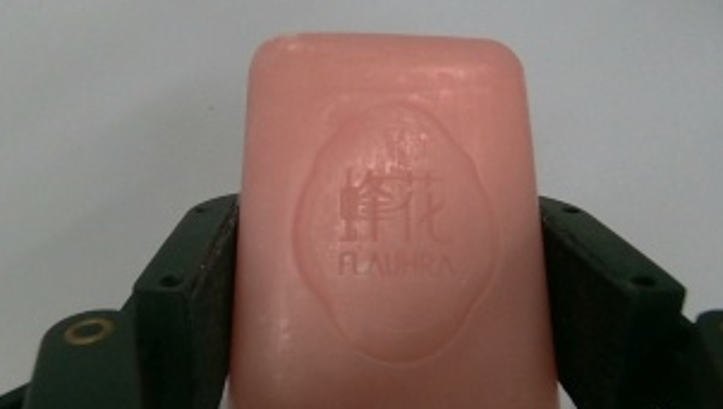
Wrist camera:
(1) Guess how far the spot at (604, 132) is from the lens. [cm]
Solution: 16.9 centimetres
(2) For this image, determine the depth of the spot at (460, 72). [cm]
Solution: 9.2 centimetres
(3) Determine whether the spot at (520, 111) is positioned farther from the camera than the spot at (5, 96). Answer yes or no.
Solution: no
(4) Estimate the real-world distance between the spot at (460, 72) and the spot at (46, 194). [cm]
Solution: 11.8 centimetres
(5) i need the depth for the spot at (649, 187)
[cm]
Solution: 16.4 centimetres
(6) Which is nearer to the camera, would you say: the spot at (46, 194) or the spot at (669, 278)?
Solution: the spot at (669, 278)
